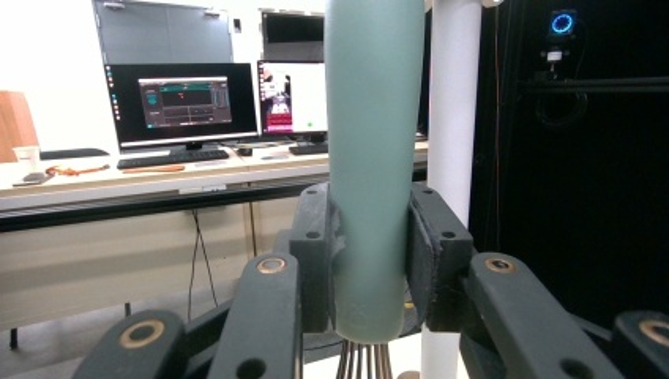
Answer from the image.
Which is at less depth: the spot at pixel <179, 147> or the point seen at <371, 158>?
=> point seen at <371, 158>
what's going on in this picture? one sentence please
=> a dark gripper is holding a grey-green cylindrical handle with thin metal wires below it, in a room with a desk and computer monitors behind.
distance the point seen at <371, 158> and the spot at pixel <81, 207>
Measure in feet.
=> 3.5
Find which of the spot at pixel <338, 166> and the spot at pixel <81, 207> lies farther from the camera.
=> spot at pixel <81, 207>
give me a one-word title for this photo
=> grip
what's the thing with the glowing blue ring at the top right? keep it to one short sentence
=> it looks like a camera with a ring of blue lights.
